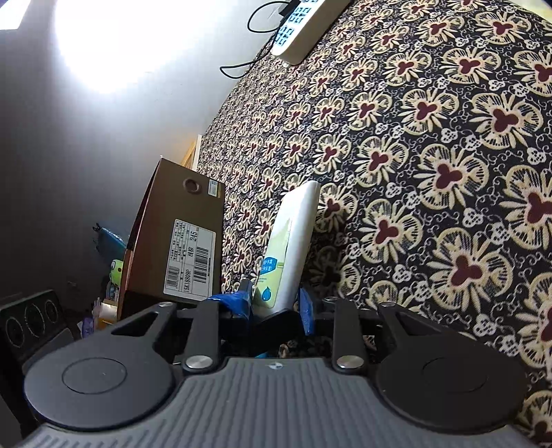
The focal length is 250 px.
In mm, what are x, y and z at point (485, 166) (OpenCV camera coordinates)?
(103, -29, 93)

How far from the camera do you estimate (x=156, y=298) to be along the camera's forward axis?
0.821 ft

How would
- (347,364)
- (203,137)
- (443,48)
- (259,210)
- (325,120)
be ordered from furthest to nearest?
(203,137), (259,210), (325,120), (443,48), (347,364)

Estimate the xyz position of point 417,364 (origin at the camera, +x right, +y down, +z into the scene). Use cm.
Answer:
(3.5, 3.5, 5.0)

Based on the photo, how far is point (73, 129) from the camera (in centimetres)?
56.9

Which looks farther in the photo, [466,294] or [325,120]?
[325,120]

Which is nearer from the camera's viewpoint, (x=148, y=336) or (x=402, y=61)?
(x=148, y=336)

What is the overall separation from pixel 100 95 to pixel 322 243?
710mm

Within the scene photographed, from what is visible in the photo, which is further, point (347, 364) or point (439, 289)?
point (439, 289)

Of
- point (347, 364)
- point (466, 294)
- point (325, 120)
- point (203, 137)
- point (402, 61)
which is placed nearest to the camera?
point (347, 364)

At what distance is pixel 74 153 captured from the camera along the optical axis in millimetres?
640

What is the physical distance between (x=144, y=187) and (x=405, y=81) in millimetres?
869

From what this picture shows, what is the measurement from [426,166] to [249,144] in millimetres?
272

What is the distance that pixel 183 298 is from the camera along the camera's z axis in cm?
26.8

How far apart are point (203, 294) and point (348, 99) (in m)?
0.256

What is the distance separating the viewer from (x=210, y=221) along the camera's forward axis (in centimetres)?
34.1

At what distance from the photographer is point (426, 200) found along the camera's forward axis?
0.121 meters

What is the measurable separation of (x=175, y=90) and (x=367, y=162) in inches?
23.22

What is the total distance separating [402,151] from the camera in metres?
0.142

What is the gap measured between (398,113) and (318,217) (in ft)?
0.320

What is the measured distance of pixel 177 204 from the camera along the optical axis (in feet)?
1.048

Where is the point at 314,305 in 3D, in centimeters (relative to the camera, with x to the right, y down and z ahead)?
(1.5, 3.3, 10.0)

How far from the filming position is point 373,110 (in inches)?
6.69
